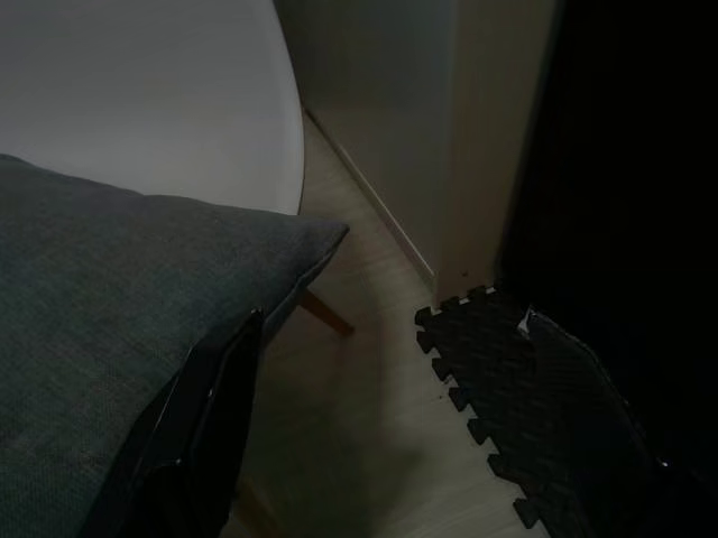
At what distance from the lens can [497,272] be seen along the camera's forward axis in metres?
0.82

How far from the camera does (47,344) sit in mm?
183

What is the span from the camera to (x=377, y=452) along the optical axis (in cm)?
70.7

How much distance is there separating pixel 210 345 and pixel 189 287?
131mm

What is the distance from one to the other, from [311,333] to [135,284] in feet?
2.10

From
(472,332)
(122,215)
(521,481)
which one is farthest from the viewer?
(472,332)

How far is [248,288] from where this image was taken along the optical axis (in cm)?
22.9

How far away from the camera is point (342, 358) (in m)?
0.80

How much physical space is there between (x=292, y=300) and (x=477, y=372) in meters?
0.55

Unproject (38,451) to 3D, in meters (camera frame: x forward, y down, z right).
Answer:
(0.160, 0.067, -0.111)

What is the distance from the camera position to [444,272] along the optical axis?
30.66 inches

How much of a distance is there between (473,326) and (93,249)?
66.2cm

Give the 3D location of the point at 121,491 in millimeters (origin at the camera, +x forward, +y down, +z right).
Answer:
(66, 33, -34)

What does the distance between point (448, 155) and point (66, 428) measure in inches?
20.56

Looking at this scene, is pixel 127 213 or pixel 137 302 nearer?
pixel 137 302

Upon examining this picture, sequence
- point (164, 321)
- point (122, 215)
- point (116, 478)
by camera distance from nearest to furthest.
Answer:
point (116, 478) < point (164, 321) < point (122, 215)

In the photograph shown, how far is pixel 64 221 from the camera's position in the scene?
0.792ft

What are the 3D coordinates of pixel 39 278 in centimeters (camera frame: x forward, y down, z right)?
(20.7, 0.8, -14.3)

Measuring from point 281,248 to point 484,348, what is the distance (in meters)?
0.58

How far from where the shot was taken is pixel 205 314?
20.8 cm

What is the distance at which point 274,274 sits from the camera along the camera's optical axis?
0.24 m

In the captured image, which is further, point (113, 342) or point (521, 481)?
point (521, 481)

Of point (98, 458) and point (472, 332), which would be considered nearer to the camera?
point (98, 458)
